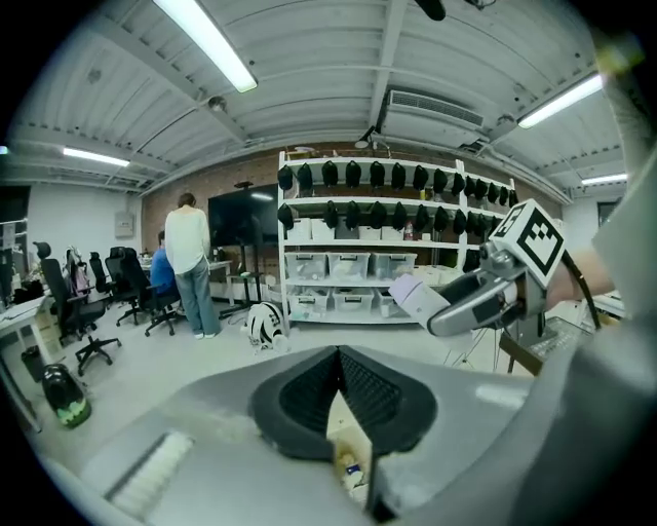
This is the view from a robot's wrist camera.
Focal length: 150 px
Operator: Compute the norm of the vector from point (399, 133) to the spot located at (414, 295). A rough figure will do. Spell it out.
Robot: Eight feet
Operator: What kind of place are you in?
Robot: You are in an indoor office or lab workspace with desks, office chairs and shelving.
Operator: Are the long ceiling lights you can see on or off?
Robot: The long ceiling lights are on.
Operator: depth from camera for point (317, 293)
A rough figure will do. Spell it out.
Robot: Six feet
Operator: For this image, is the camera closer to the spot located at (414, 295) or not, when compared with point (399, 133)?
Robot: Yes
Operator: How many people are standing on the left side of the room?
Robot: One person.
